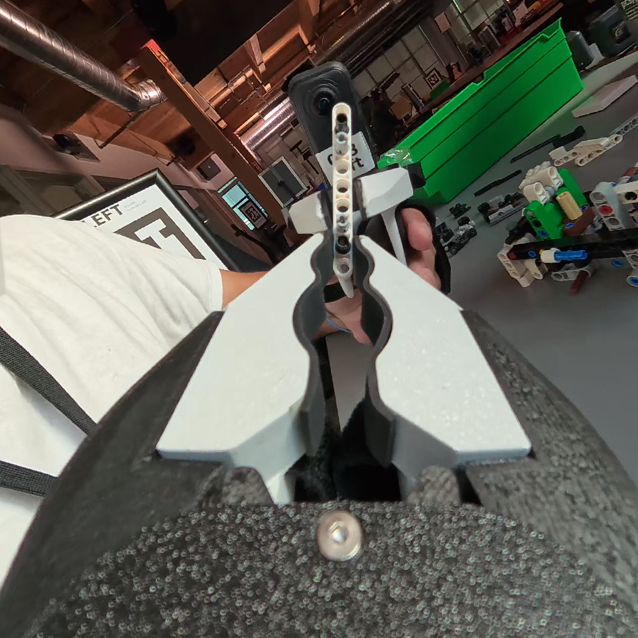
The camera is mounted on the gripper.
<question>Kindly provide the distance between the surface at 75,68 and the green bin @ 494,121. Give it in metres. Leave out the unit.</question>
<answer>3.355</answer>
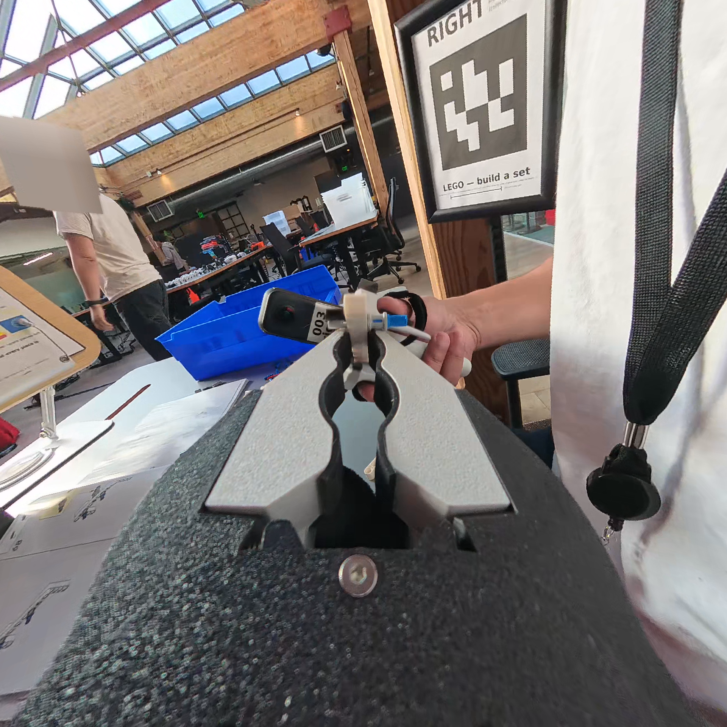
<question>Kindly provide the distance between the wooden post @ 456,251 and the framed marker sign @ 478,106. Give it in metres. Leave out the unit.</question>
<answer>0.338</answer>
